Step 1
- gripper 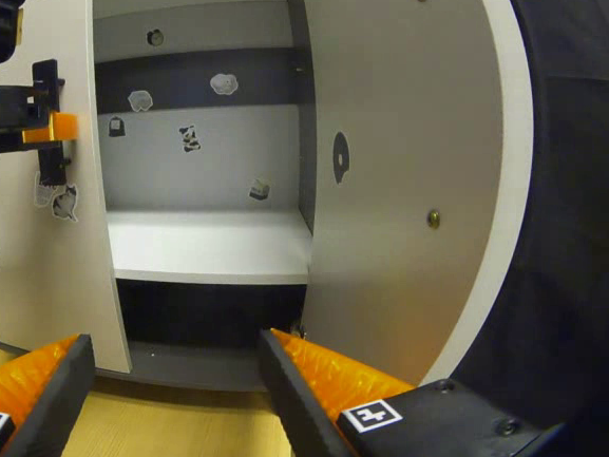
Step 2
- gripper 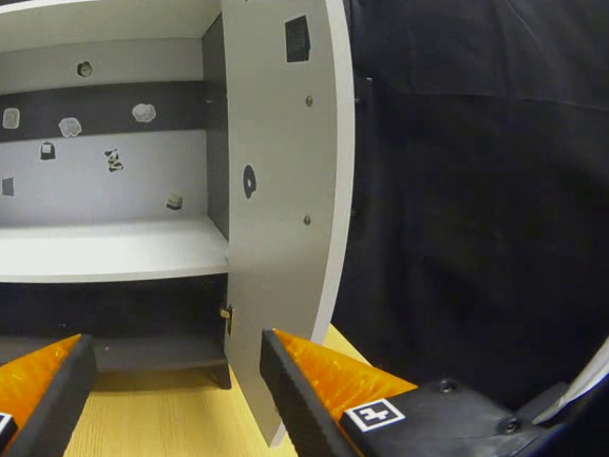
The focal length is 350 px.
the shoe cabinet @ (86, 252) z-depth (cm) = 45.8
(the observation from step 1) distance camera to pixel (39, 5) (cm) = 19.3
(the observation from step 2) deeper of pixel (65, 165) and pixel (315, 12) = pixel (65, 165)
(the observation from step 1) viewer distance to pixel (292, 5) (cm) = 45.5
